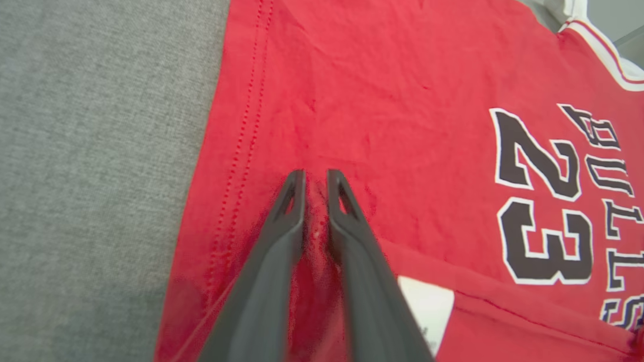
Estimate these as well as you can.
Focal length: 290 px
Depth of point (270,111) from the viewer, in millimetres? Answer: Maybe 106 millimetres.
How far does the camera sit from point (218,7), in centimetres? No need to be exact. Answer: 11 centimetres, roughly.
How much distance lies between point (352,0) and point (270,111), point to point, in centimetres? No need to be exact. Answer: That's roughly 8 centimetres.
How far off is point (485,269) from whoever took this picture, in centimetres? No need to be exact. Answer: 13 centimetres from the camera.
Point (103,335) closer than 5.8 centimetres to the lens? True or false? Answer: False.
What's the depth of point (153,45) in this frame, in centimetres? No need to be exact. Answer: Approximately 10 centimetres.
